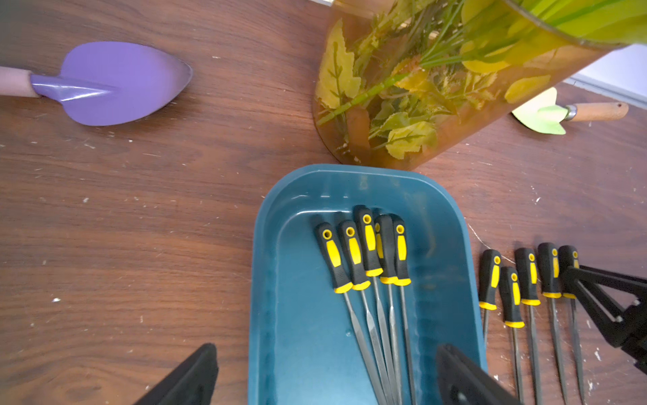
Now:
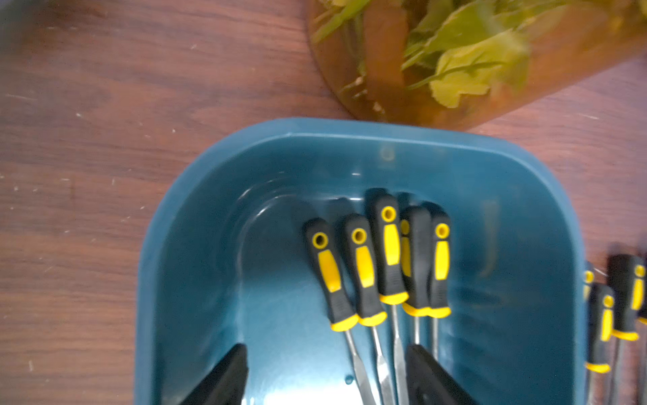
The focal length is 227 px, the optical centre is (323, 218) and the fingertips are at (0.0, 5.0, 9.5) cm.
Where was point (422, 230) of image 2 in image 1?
[388, 228]
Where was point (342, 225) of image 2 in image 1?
[339, 225]
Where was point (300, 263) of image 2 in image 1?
[315, 251]
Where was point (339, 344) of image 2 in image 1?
[340, 303]
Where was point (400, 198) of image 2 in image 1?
[374, 211]
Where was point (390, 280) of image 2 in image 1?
[370, 260]
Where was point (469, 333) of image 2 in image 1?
[424, 295]
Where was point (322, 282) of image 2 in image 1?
[329, 262]
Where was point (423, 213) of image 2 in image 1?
[387, 218]
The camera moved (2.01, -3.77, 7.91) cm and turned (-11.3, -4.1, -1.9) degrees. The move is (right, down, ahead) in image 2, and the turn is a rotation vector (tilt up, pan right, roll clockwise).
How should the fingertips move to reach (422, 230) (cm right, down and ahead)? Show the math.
Match in image 1: (388, 228)
Lens distortion: small
Without the rotation = (388, 228) rotated by (11.3, 4.1, 1.9) degrees = (407, 185)
Disparity in y = 185 - 230 = -45 px
Pixels from centre = 185 - 218 = -33 px
Depth = (focal length · move down - pixels from centre · move ahead) / disparity = (227 · (-3.77) - (-33) · 7.91) / (-45) = (-855.79 - (-261.03)) / (-45) = -594.76 / (-45) = 13.2 cm
Right of the camera = (x - centre x) · depth / focal length = (422 - 323) · 13.2 / 227 = 5.8 cm
Down from the camera = (y - centre y) · depth / focal length = (230 - 218) · 13.2 / 227 = 0.7 cm
Offset = (right, down, depth) - fingertips = (5.8, 0.7, 13.2) - (0.0, 5.0, 9.5) = (5.8, -4.3, 3.7) cm
Is that point where the fingertips would close? no
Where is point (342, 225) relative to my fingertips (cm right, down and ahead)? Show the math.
Match in image 1: (339, 225)
Lens distortion: small
Without the rotation = (339, 225) rotated by (11.3, 4.1, 1.9) degrees = (356, 181)
Disparity in y = 181 - 225 = -44 px
Pixels from centre = 181 - 218 = -37 px
Depth = (focal length · move down - pixels from centre · move ahead) / disparity = (227 · (-3.77) - (-37) · 7.91) / (-44) = (-855.79 - (-292.67)) / (-44) = -563.12 / (-44) = 12.8 cm
Right of the camera = (x - centre x) · depth / focal length = (342 - 323) · 12.8 / 227 = 1.1 cm
Down from the camera = (y - centre y) · depth / focal length = (225 - 218) · 12.8 / 227 = 0.4 cm
Offset = (right, down, depth) - fingertips = (1.1, 0.4, 12.8) - (0.0, 5.0, 9.5) = (1.1, -4.6, 3.3) cm
Is that point where the fingertips would close? no
